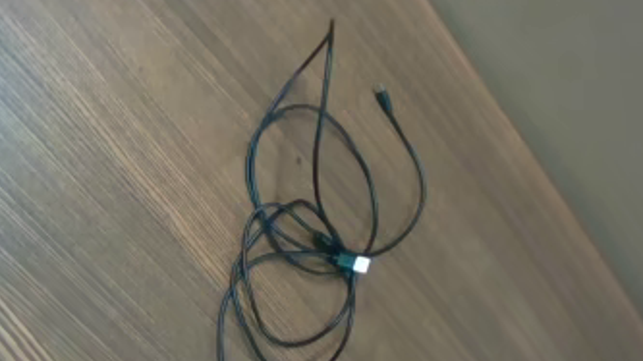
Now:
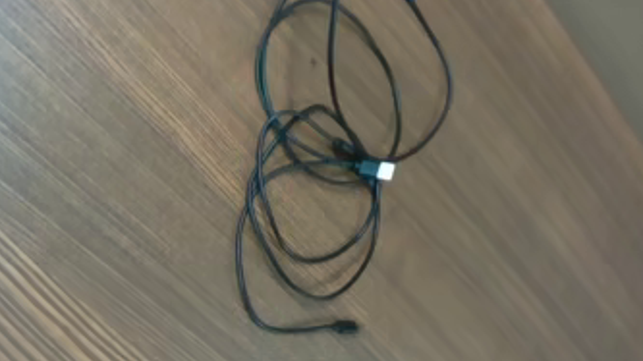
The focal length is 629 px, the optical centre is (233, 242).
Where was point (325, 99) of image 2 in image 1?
[308, 195]
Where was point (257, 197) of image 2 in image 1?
[241, 282]
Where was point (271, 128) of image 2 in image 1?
[257, 218]
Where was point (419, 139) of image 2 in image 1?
[394, 238]
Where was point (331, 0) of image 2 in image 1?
[318, 108]
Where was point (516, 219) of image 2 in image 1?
[483, 317]
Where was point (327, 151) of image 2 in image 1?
[308, 243]
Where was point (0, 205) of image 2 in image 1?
[1, 272]
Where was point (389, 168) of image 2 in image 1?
[364, 262]
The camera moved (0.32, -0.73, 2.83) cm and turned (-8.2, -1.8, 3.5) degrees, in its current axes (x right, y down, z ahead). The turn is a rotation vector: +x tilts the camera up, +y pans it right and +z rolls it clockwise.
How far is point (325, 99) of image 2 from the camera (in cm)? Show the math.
In image 1: (308, 195)
Lens distortion: small
Corrected for the turn = (308, 195) rotated by (8.2, 1.8, -3.5) degrees = (324, 97)
Parallax in y = 97 - 99 = -2 px, too small to triangulate
Depth: about 48.0 cm
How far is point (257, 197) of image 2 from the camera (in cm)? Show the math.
In image 1: (241, 282)
Lens distortion: small
Corrected for the turn = (241, 282) rotated by (8.2, 1.8, -3.5) degrees = (260, 191)
Parallax in y = 191 - 197 = -6 px, too small to triangulate
Depth: about 44.9 cm
